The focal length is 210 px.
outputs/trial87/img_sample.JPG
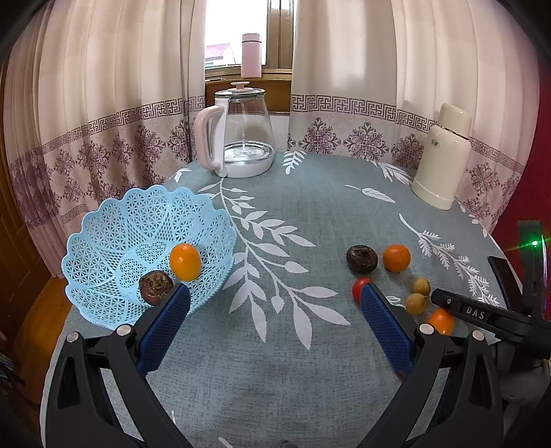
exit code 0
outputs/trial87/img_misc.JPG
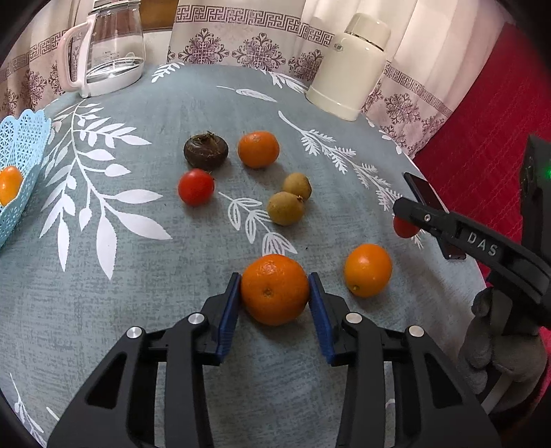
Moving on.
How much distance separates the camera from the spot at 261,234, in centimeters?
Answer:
approx. 15.8 cm
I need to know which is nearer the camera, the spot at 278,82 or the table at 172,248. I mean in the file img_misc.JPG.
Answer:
the table at 172,248
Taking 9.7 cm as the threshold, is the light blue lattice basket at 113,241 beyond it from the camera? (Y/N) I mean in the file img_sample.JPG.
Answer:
Y
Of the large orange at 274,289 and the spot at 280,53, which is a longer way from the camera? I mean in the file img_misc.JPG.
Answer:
the spot at 280,53
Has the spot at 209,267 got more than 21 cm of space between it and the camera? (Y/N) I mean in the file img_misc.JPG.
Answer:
N
